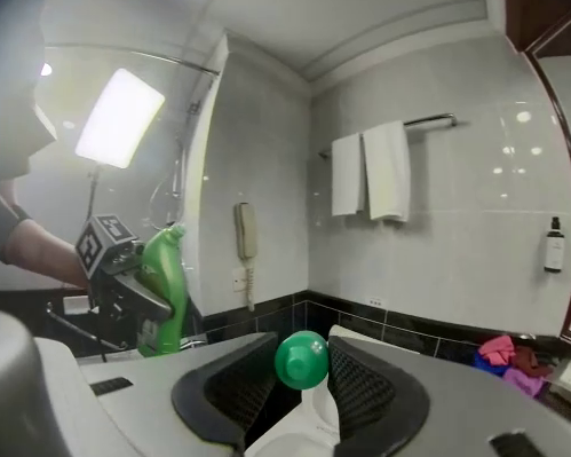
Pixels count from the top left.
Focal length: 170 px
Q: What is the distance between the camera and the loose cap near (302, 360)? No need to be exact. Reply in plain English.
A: The depth is 3 inches.
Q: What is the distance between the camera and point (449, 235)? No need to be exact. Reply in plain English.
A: The depth is 17 inches.
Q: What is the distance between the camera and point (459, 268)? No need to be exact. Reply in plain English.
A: The depth is 16 inches.
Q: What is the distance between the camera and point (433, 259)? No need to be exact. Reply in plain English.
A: The depth is 19 inches.
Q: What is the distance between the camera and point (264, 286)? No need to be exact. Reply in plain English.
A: The depth is 30 inches.
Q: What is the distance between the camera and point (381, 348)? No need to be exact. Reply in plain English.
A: The depth is 3 inches.
